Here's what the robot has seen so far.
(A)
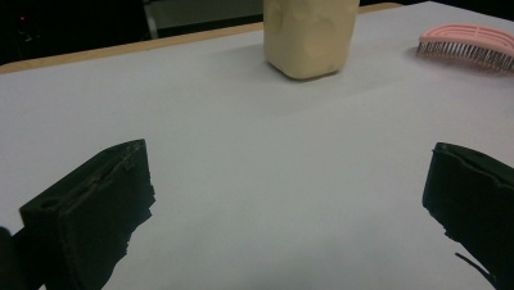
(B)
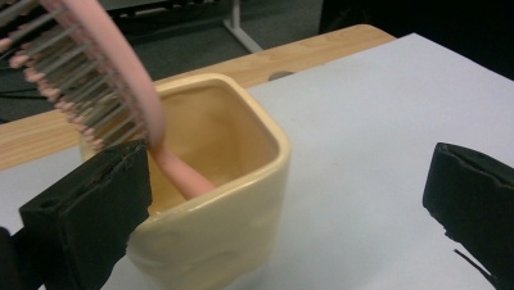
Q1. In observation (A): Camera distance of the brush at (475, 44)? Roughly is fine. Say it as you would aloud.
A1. three hundred thirty-five millimetres

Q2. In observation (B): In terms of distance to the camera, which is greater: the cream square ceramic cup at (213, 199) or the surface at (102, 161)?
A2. the cream square ceramic cup at (213, 199)

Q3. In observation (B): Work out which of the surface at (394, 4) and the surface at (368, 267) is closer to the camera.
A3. the surface at (368, 267)

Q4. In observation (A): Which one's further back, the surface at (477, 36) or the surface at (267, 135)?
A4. the surface at (477, 36)

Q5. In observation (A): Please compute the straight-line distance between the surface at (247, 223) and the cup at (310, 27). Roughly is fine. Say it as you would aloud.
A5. two hundred one millimetres

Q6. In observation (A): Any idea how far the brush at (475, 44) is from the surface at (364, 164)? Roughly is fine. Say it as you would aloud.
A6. two hundred sixty-one millimetres

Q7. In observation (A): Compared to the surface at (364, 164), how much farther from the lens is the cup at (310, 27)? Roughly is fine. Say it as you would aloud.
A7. fifty-eight millimetres

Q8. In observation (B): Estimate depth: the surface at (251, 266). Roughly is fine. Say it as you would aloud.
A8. one hundred eighty-two millimetres

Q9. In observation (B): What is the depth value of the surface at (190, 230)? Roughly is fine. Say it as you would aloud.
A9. one hundred ten millimetres

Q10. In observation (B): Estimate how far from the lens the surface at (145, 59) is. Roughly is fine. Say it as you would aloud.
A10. one thousand four hundred eighty-eight millimetres

